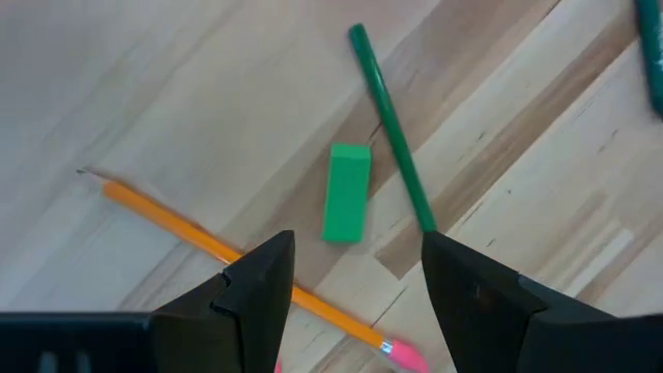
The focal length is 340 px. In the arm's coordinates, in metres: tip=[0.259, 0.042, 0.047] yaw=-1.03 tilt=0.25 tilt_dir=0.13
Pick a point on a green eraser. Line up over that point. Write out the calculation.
Green eraser: at (347, 194)
Where the gripper would land: (342, 213)
Error right in the image: about 0.003 m
Error up in the image: about 0.010 m
Image right, in the arm's axes = (cos(yaw), sin(yaw)) = (cos(-1.03), sin(-1.03)) = (0.515, -0.857)
Image up, in the arm's axes = (-sin(yaw), cos(yaw)) = (0.857, 0.515)
Move = error right * image right + error up * image up = 0.003 * (0.515, -0.857) + 0.010 * (0.857, 0.515) = (0.010, 0.003) m
New position = tip + move = (0.259, 0.042) + (0.010, 0.003) = (0.269, 0.045) m
Distance to move = sqrt(0.010^2 + 0.003^2) = 0.010 m
Lined up before the move (within 0.02 m)? 0.010 < 0.02, so yes
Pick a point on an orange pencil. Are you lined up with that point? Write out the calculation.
Orange pencil: at (208, 238)
Where the gripper would land: (342, 213)
Error right in the image: about -0.067 m
Error up in the image: about -0.012 m
Image right, in the arm's axes = (cos(yaw), sin(yaw)) = (cos(-1.03), sin(-1.03)) = (0.515, -0.857)
Image up, in the arm's axes = (-sin(yaw), cos(yaw)) = (0.857, 0.515)
Move = error right * image right + error up * image up = -0.067 * (0.515, -0.857) + (-0.012) * (0.857, 0.515) = (-0.045, 0.051) m
New position = tip + move = (0.259, 0.042) + (-0.045, 0.051) = (0.214, 0.093) m
Distance to move = sqrt((-0.045)^2 + 0.051^2) = 0.068 m
Lined up (within 0.02 m)? 0.068 >= 0.02, so no
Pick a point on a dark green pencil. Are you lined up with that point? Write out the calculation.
Dark green pencil: at (393, 128)
Where the gripper would land: (342, 213)
Error right in the image: about 0.026 m
Error up in the image: about 0.041 m
Image right, in the arm's axes = (cos(yaw), sin(yaw)) = (cos(-1.03), sin(-1.03)) = (0.515, -0.857)
Image up, in the arm's axes = (-sin(yaw), cos(yaw)) = (0.857, 0.515)
Move = error right * image right + error up * image up = 0.026 * (0.515, -0.857) + 0.041 * (0.857, 0.515) = (0.049, -0.001) m
New position = tip + move = (0.259, 0.042) + (0.049, -0.001) = (0.308, 0.041) m
Distance to move = sqrt(0.049^2 + (-0.001)^2) = 0.049 m
Lined up (within 0.02 m)? 0.049 >= 0.02, so no
